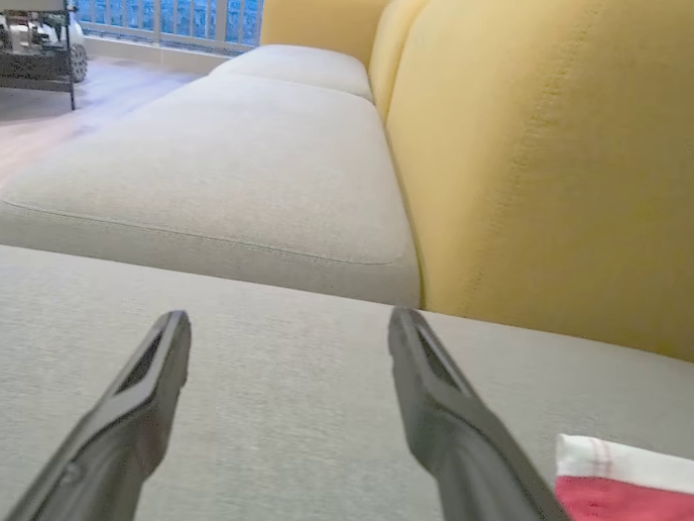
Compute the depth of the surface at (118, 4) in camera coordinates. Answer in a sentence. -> The distance from the camera to the surface at (118, 4) comes out to 3641 millimeters.
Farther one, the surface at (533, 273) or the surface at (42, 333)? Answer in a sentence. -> Of the surface at (533, 273) and the surface at (42, 333), the one farther from the camera is the surface at (533, 273).
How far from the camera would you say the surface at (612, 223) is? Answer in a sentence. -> By my estimate, the surface at (612, 223) is 517 millimeters from the camera.
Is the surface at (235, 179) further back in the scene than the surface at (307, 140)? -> no
